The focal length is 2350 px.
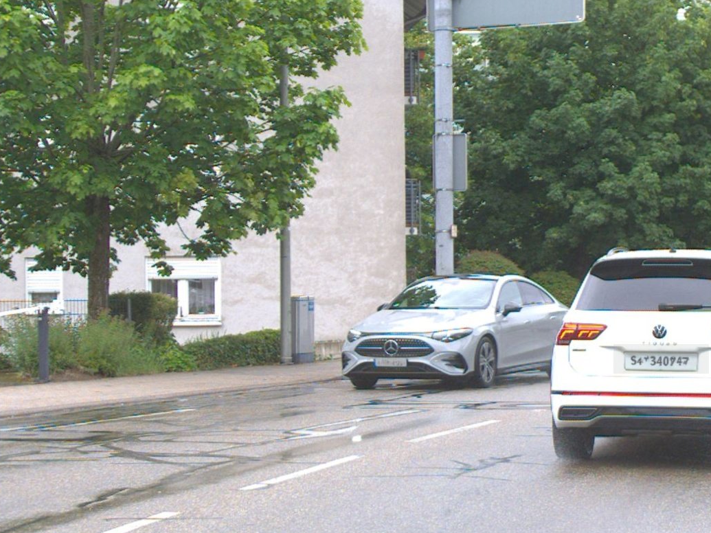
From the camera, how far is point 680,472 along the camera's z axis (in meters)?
17.4

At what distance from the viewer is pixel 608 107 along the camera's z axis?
50.0 metres

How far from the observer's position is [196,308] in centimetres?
3752

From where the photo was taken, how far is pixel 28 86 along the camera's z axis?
32.3 meters

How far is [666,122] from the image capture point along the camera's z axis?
50.8 meters

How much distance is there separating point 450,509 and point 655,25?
123 feet

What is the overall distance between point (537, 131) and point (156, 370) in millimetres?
20207

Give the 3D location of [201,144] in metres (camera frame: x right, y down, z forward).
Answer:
(-2.15, -1.70, 33.00)

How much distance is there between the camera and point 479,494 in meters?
15.7

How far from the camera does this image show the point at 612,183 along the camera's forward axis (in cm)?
5082

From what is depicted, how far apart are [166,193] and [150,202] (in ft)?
6.09

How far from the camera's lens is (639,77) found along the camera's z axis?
5082 cm

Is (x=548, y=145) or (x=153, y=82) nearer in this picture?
(x=153, y=82)

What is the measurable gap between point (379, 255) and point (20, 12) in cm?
1545

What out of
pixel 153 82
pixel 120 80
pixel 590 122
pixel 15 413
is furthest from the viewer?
pixel 590 122

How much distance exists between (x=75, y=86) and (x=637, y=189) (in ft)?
66.2

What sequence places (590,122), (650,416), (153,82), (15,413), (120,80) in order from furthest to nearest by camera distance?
(590,122), (120,80), (153,82), (15,413), (650,416)

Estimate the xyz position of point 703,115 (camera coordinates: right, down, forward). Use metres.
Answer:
(7.52, -3.26, 51.12)

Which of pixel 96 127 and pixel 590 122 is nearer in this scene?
pixel 96 127

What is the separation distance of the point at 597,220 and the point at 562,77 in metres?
3.24

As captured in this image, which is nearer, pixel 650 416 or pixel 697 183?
pixel 650 416

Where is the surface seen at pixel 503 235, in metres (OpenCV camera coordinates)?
(3.26, -0.69, 51.72)

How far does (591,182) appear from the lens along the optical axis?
166 feet
